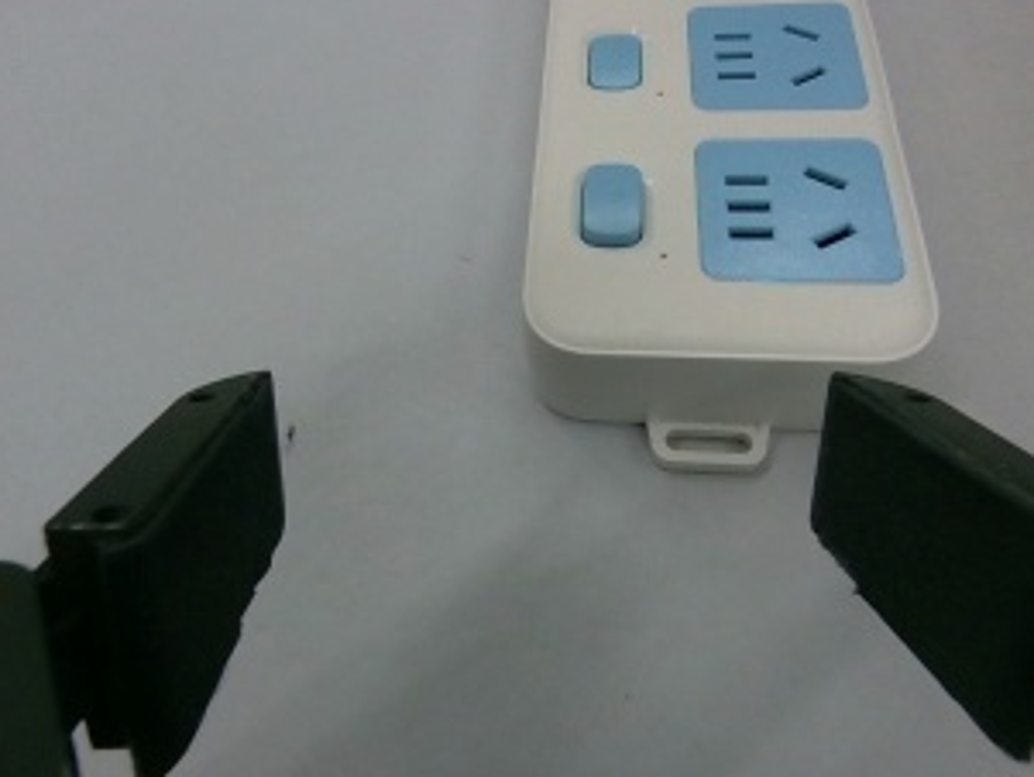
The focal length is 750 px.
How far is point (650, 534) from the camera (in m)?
0.14
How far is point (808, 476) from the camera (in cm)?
14.2
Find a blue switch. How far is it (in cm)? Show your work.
Position in the image: (616, 204)
Edge pixels: (582, 206), (644, 206)
Span in pixels = 644 - 582 = 62 px
True span ≈ 1.2 cm
Depth = focal length * true span / span in pixels = 750 * 1.2 / 62 = 14.5 cm
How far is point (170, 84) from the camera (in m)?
0.22
